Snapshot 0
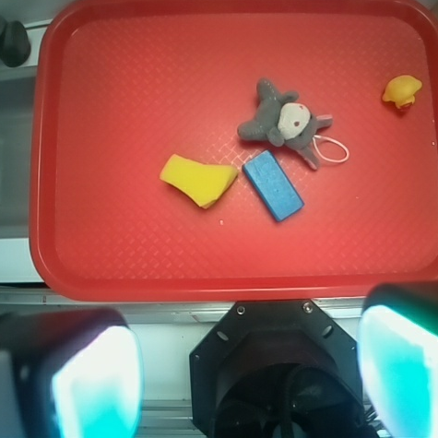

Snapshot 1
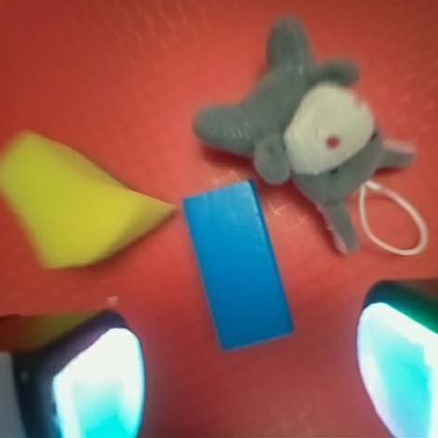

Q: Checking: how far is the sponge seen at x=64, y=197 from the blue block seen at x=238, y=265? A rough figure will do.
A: 65 millimeters
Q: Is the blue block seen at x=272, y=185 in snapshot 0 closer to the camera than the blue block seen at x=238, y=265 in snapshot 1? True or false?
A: false
